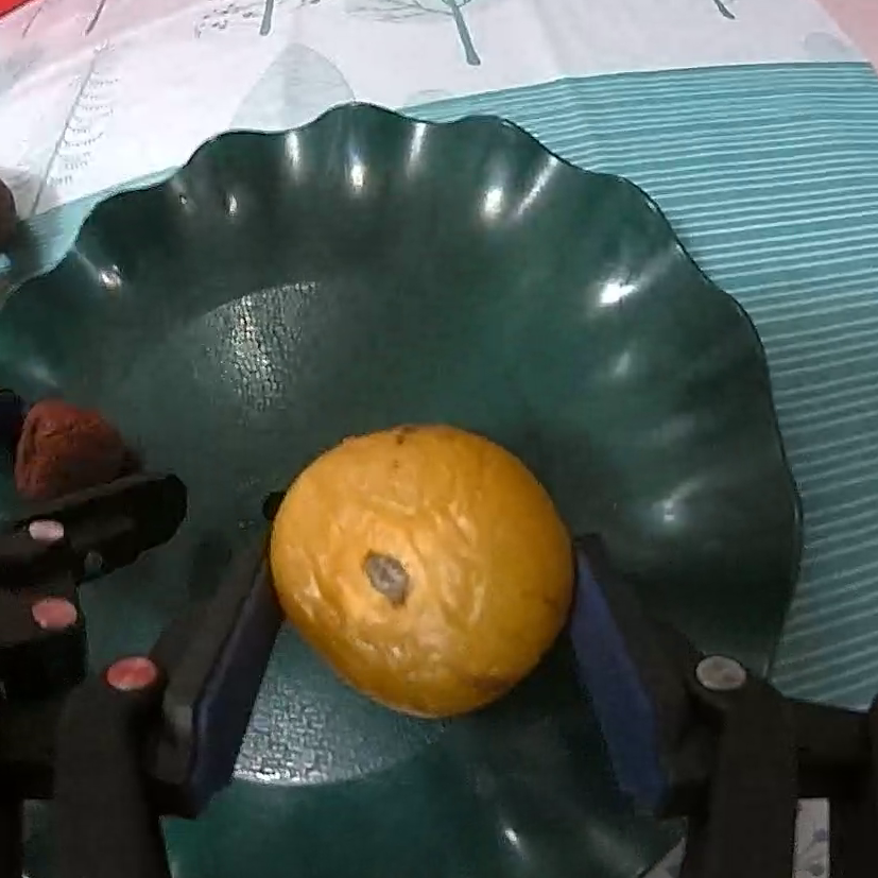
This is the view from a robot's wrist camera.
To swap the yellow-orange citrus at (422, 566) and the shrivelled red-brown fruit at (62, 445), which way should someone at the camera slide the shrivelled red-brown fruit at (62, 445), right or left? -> right
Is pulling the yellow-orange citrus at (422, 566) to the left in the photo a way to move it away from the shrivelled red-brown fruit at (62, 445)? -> no
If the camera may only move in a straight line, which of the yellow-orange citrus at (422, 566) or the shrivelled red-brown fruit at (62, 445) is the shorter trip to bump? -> the yellow-orange citrus
